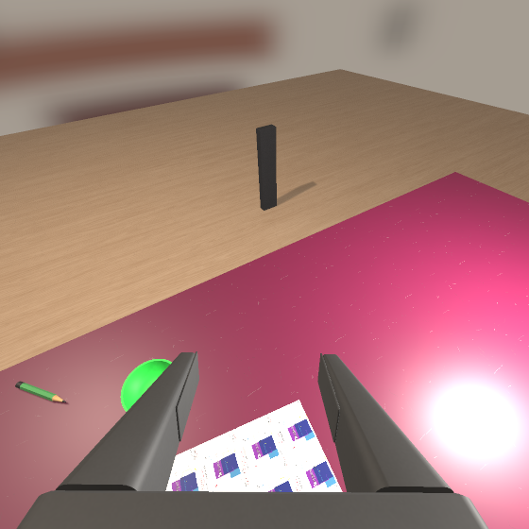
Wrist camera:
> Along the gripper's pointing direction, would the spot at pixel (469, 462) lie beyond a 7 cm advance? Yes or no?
yes
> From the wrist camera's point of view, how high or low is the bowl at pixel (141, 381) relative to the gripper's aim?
down by 21.7 cm
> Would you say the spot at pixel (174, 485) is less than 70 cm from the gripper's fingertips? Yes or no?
yes
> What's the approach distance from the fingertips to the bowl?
23.5 cm
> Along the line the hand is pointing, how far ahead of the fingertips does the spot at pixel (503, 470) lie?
12.9 cm
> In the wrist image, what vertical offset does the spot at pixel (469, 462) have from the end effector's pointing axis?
down by 25.5 cm
